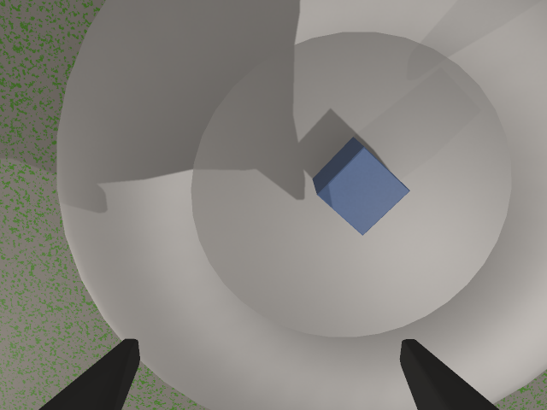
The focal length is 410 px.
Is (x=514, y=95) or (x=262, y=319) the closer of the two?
(x=514, y=95)

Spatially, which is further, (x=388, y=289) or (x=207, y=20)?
(x=388, y=289)

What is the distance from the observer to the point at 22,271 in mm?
168

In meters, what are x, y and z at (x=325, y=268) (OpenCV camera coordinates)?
(0.020, 0.025, 0.161)

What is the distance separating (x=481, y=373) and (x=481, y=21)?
13.2 centimetres

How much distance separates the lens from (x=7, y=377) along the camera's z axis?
185mm

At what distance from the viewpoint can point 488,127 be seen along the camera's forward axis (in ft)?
0.468

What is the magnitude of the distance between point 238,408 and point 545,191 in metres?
0.145

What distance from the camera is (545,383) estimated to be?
0.593 ft

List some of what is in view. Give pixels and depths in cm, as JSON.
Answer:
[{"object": "plate", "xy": [245, 221], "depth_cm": 15.5}, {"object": "block", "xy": [358, 186], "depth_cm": 12.9}]

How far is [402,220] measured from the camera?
0.154m

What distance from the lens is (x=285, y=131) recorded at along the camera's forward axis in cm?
14.4

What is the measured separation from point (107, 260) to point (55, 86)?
6.5cm

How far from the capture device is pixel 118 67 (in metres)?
0.130

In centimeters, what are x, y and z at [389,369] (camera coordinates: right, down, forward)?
(4.8, 6.8, 16.8)

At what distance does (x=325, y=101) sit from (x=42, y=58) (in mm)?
99

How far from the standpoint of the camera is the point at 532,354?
0.526 feet

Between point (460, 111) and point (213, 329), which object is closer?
point (460, 111)
